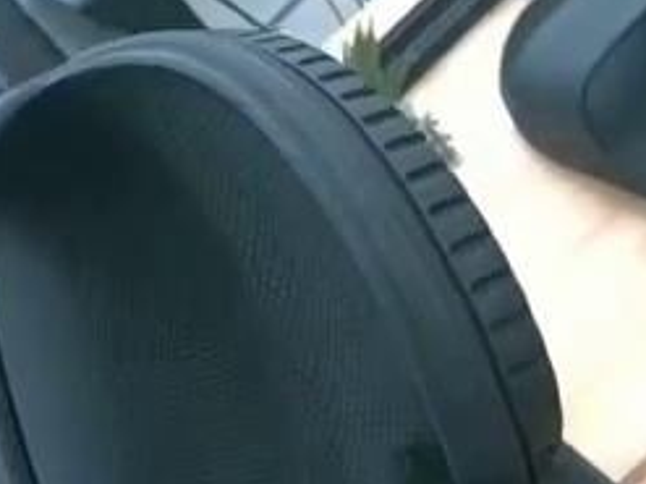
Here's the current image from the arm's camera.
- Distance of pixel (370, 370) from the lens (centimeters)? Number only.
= 11.3
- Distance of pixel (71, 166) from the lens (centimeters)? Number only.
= 13.3
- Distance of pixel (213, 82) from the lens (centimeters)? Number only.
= 11.4
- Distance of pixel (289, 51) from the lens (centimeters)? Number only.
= 11.9
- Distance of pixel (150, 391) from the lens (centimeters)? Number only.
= 14.2
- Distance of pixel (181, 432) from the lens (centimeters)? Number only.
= 14.0
